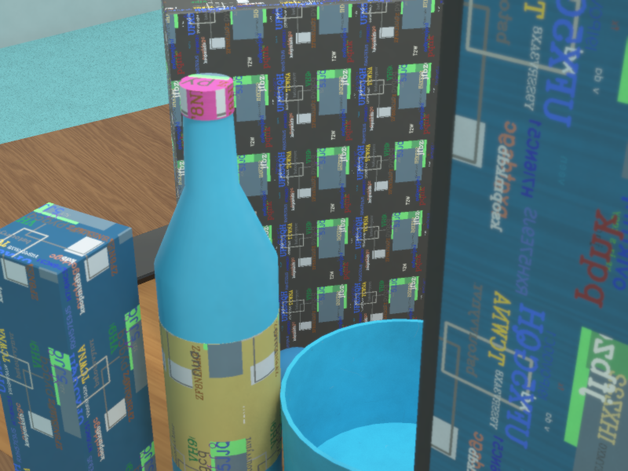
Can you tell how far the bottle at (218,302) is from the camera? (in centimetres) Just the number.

56.8

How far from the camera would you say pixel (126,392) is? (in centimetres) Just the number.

62.8

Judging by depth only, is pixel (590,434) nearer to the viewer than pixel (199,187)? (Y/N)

Y

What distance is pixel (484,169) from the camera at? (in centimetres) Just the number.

35.9

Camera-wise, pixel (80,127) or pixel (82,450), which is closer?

pixel (82,450)

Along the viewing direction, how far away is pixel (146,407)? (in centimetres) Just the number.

65.3

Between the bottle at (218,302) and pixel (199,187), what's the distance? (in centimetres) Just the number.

6.8

